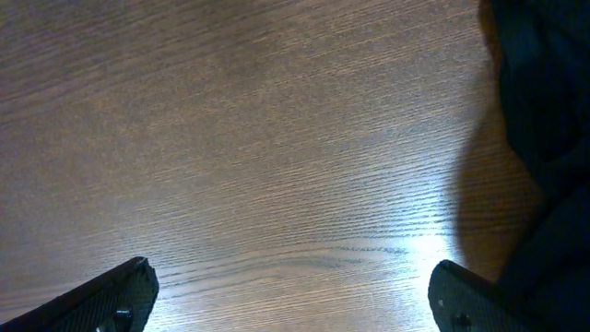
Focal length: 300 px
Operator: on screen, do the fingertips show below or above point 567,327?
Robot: above
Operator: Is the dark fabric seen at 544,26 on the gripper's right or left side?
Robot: right
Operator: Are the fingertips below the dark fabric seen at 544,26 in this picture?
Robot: yes
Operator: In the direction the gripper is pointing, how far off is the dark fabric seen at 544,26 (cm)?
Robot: 10
